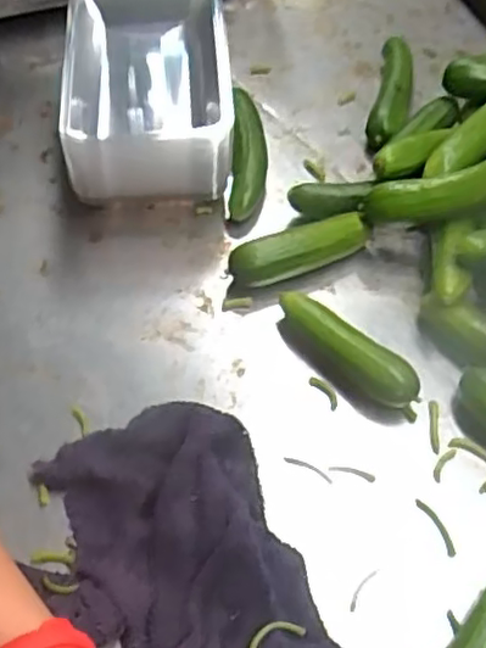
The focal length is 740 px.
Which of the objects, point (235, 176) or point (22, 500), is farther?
point (235, 176)

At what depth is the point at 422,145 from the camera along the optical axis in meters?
0.59

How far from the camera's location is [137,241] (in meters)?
0.61

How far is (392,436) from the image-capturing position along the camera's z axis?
0.51 m

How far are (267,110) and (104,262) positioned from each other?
21.2 cm

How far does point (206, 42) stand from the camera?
0.67 m

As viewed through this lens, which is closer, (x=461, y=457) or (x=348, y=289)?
(x=461, y=457)

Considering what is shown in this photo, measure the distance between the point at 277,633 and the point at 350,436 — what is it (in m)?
0.15

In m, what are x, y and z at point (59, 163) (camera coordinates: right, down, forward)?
(-0.160, -0.137, 0.649)

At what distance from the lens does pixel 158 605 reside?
1.342 ft

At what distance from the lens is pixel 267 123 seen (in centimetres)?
68.1

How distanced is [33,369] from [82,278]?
8.9cm

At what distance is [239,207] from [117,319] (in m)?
0.13

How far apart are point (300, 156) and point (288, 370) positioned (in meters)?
0.21

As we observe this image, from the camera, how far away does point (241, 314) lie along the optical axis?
56.3 cm

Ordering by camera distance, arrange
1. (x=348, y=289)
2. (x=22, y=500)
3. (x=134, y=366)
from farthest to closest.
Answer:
1. (x=348, y=289)
2. (x=134, y=366)
3. (x=22, y=500)

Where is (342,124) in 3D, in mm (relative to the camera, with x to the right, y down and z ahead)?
(83, -169, 682)

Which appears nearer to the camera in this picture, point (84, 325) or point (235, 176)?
point (84, 325)

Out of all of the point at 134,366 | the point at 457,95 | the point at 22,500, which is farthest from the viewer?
the point at 457,95

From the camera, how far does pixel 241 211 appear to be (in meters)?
0.60

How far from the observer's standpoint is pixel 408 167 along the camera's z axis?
0.59 m

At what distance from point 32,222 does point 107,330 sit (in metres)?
0.12

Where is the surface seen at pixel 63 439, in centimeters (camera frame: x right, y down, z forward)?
(-12.1, 7.7, 48.6)
